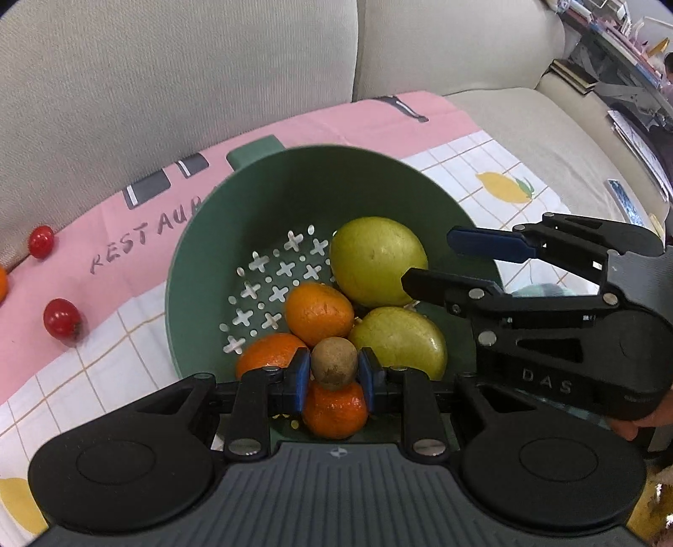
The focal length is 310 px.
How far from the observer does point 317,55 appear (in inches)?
10.90

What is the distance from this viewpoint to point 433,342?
0.577 feet

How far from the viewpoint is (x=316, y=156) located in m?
0.18

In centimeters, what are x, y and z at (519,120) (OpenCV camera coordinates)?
(32.2, -28.4, 43.1)

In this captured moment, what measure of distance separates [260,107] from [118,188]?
16.3 cm

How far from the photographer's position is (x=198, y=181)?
242 mm

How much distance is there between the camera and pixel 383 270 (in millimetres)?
186

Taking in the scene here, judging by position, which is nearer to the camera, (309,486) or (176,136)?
(309,486)

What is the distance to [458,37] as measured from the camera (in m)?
0.36

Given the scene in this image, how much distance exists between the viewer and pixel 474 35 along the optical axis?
1.227 ft

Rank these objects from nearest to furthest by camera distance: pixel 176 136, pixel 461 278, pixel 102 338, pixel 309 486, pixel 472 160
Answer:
pixel 309 486
pixel 461 278
pixel 102 338
pixel 176 136
pixel 472 160

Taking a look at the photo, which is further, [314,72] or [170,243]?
[314,72]

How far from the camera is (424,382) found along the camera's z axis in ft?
0.30

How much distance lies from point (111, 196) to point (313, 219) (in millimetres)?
196

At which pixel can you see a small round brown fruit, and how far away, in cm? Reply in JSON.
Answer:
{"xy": [334, 364], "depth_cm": 14.1}

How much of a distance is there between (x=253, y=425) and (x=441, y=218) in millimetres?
179

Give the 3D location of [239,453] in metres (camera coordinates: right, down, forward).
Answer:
(-0.021, 0.037, 0.058)

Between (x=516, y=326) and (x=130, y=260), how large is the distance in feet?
0.81

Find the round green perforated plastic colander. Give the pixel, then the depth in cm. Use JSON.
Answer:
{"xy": [260, 198], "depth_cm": 18.3}
